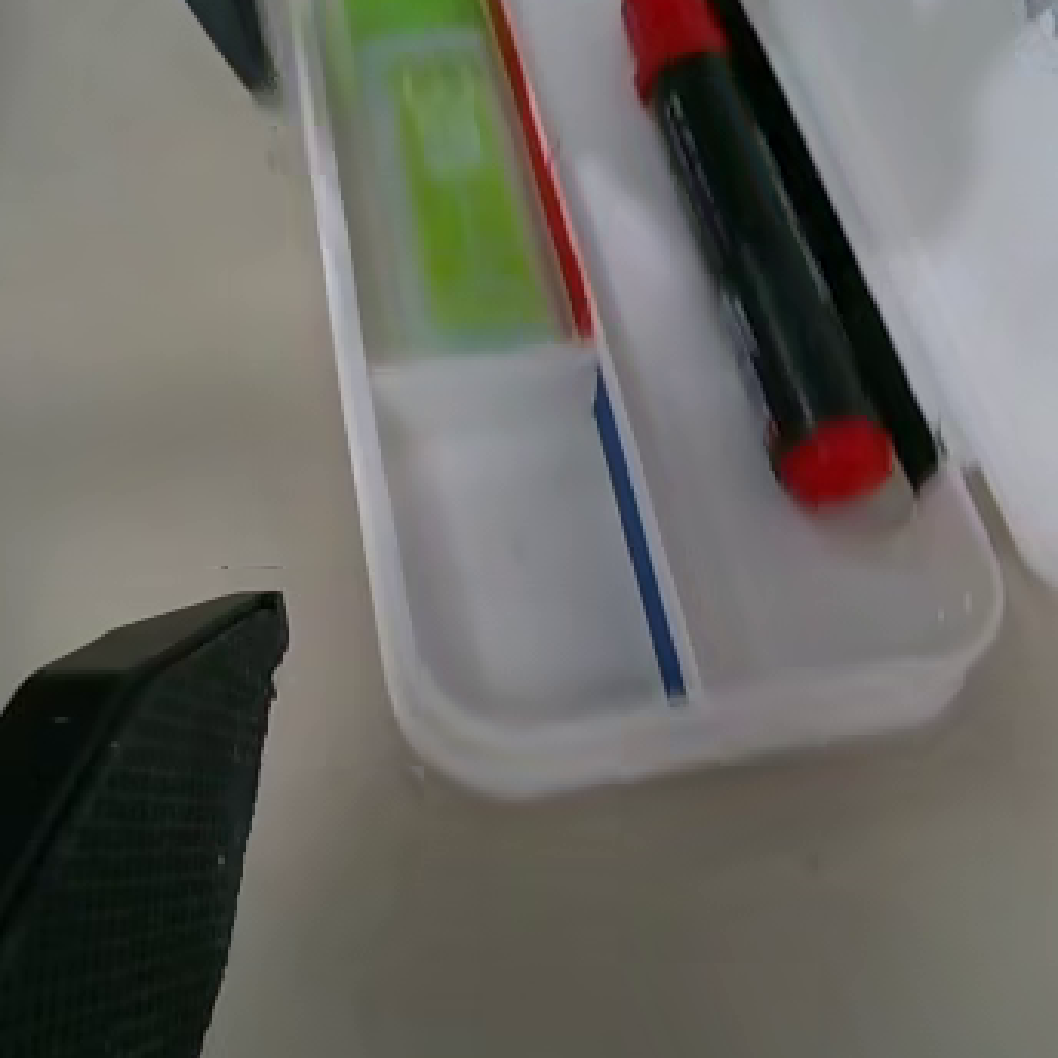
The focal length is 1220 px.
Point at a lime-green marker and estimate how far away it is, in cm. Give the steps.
Location: (469, 244)
Edges: (373, 147), (506, 120)
Span in pixels = √((506 − 373)² + (147 − 120)²) = 136 px
Physical span ≈ 2.3 cm
Distance from the camera = focal length × physical span / span in pixels = 1220 × 2.3 / 136 = 20.6 cm
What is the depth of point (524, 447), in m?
0.203
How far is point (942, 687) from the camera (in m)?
0.180
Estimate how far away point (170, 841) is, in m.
0.076
